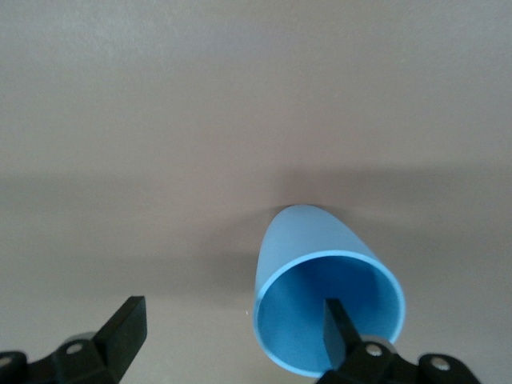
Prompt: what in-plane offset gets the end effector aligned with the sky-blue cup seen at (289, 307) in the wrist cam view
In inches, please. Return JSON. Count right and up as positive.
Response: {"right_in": 1.3, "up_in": -0.9}

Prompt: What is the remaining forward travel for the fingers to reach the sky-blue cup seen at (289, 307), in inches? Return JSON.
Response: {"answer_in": 1.6}

